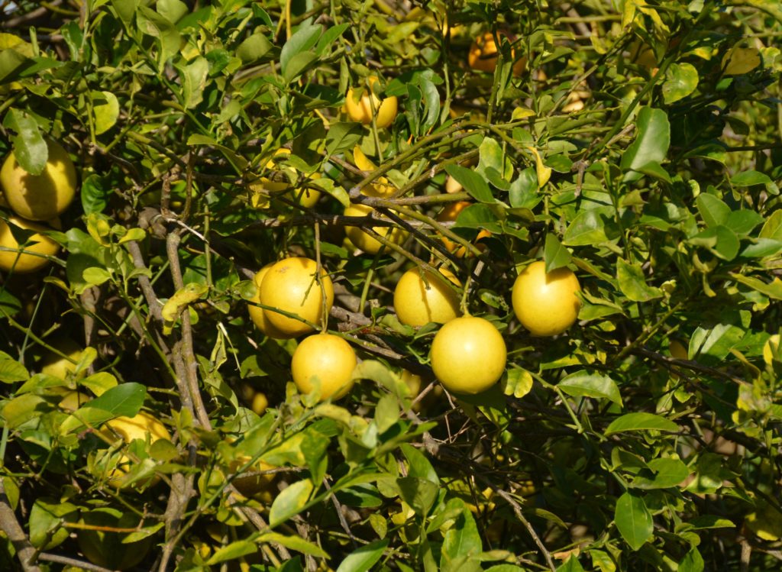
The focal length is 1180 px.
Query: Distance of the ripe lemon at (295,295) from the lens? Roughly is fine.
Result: 44 inches
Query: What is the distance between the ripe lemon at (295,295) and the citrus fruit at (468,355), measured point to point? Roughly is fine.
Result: 7 inches
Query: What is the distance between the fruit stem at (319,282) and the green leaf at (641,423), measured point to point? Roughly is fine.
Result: 13 inches
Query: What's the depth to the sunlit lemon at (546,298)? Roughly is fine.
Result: 41 inches
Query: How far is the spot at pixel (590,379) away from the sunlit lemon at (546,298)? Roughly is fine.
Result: 4 inches
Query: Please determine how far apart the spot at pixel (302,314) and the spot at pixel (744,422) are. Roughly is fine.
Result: 16 inches
